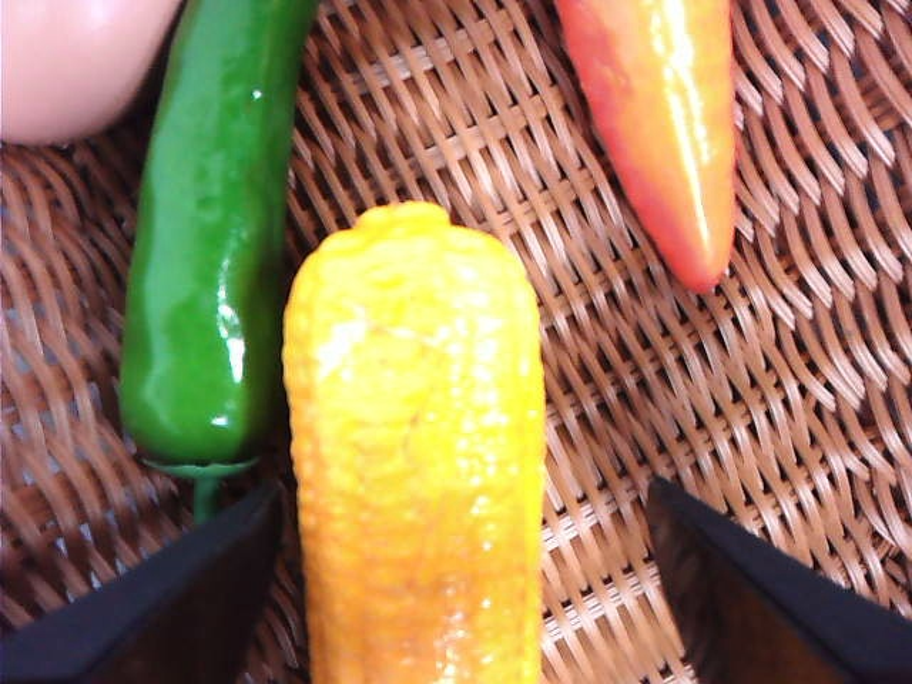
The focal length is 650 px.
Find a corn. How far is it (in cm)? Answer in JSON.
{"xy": [413, 356], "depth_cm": 10.4}
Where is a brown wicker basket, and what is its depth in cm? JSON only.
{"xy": [761, 392], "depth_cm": 15.4}
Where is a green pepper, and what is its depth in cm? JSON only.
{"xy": [201, 364], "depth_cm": 12.3}
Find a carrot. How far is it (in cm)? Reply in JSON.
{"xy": [650, 60], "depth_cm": 12.7}
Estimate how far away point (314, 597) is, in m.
0.114
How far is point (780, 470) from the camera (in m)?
0.154
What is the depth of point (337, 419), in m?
0.106
